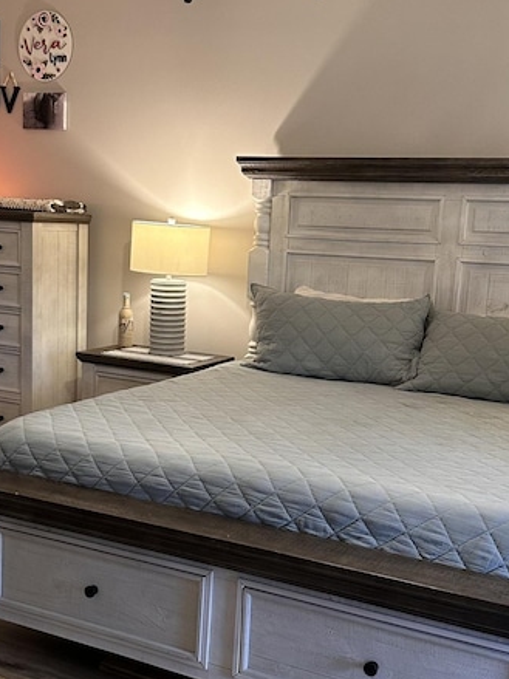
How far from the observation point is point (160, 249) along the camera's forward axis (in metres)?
4.14

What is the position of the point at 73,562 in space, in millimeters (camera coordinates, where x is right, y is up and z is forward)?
(-495, -609, 2377)

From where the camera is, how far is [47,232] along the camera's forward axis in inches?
173

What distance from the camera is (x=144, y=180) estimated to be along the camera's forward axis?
462 centimetres

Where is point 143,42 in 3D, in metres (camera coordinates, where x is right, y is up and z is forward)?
(-0.57, 1.50, 4.54)

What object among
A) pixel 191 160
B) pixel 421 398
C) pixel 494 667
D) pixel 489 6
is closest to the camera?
pixel 494 667

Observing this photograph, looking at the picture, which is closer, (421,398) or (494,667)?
(494,667)

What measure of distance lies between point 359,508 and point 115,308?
9.53 ft

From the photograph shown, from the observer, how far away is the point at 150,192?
4.61 meters

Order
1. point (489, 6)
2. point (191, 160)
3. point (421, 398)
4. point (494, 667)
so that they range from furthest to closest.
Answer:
point (191, 160), point (489, 6), point (421, 398), point (494, 667)

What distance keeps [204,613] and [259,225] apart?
7.56 ft

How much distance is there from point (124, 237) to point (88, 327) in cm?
54

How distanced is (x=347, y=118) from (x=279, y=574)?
259cm

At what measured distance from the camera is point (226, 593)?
2.18 m

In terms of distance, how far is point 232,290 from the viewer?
4419 millimetres

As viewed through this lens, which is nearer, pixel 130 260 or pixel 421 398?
pixel 421 398

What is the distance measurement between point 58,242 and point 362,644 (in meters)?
3.01

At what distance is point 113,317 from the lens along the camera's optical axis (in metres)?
4.77

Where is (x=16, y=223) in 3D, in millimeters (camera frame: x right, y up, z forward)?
(-1169, 565, 4335)

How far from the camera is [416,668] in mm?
1982

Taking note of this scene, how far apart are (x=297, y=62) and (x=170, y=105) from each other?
71cm

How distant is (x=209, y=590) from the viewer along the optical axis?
219 cm
